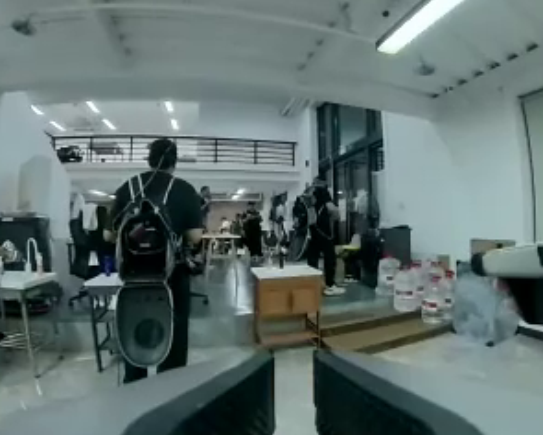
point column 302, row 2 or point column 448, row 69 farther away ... point column 448, row 69
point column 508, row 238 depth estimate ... 2.42 metres
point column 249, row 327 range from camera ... 2.75 metres
